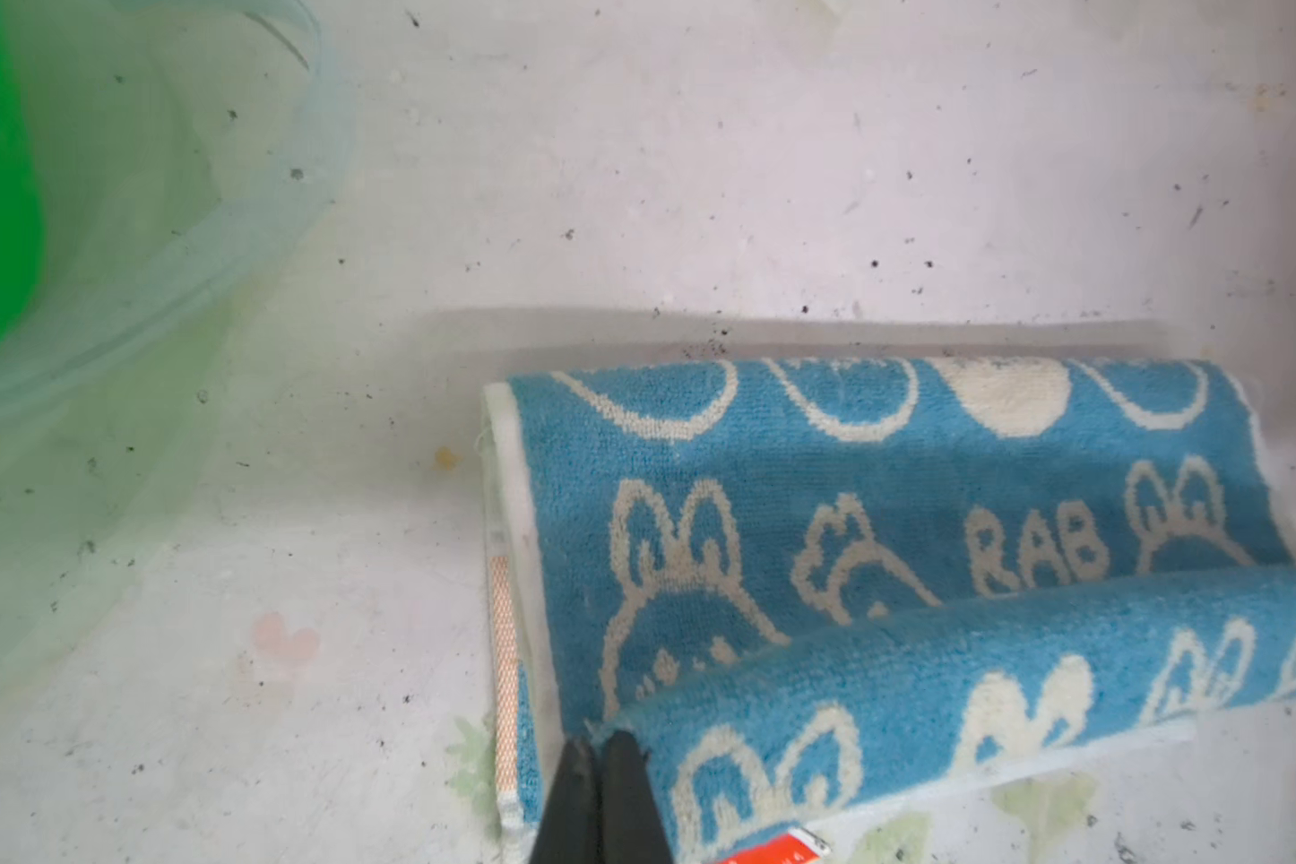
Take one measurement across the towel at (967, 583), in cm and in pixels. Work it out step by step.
Physical size: about 25.5 cm
Edge pixels: (492, 629), (1291, 553)
Size in the image = sqrt((1291 - 492)^2 + (629 - 553)^2) = 803 px
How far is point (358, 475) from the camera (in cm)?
16.0
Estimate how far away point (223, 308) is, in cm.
15.2
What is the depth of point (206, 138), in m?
0.151
